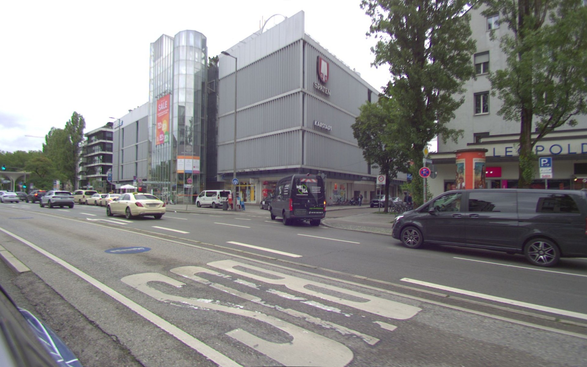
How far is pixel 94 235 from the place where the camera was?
1046cm

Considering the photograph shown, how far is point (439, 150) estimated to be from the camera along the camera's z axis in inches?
1066

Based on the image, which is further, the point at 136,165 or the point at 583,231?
the point at 136,165

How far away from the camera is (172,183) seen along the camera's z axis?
41.8 metres

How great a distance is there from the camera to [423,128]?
661 inches

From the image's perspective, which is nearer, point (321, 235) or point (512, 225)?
point (512, 225)

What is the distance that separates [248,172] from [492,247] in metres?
32.2

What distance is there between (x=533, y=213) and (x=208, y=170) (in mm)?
43744

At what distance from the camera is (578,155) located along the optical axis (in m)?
18.6

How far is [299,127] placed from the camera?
105 ft

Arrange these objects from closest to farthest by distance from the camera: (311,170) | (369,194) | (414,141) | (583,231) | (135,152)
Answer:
(583,231) → (414,141) → (311,170) → (369,194) → (135,152)

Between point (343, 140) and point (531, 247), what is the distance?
109 ft

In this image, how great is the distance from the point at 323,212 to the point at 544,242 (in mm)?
9056

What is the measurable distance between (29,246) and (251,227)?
30.4 feet

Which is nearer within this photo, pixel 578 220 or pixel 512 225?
pixel 578 220

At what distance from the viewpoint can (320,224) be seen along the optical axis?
15.7 meters

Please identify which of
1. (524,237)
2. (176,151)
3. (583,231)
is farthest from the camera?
(176,151)

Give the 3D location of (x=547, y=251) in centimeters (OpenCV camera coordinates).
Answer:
(625, 162, 736)

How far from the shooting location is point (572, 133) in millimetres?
19805

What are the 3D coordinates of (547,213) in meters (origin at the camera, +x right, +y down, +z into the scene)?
(6.21, 0.72, 7.33)

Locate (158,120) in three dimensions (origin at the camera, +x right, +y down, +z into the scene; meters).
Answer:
(-19.76, -9.19, 46.26)

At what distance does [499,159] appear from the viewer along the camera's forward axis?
20.7 metres

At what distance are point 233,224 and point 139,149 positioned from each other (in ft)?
200
